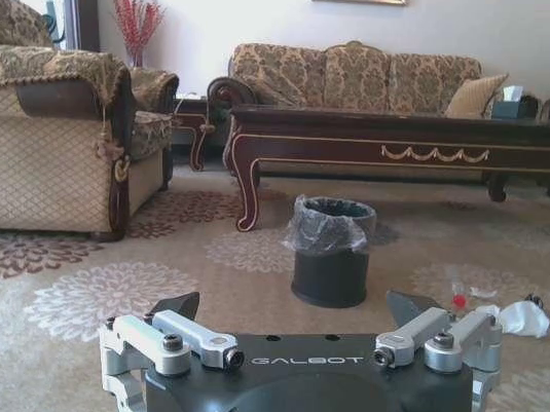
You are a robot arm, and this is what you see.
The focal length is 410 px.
* **closest to lens, the spot at (262, 37) or the spot at (154, 84):** spot at (154, 84)
* **Distance (the spot at (514, 197), the spot at (154, 84)) (m):** 2.3
* **the spot at (139, 224) depth value (m):** 1.7
* **lens-to-spot at (397, 220) distance (m):** 2.0
* **the spot at (198, 57) depth (from camera) (m):** 3.5
* **deeper object, the spot at (396, 218) vs the spot at (514, 197):** spot at (514, 197)
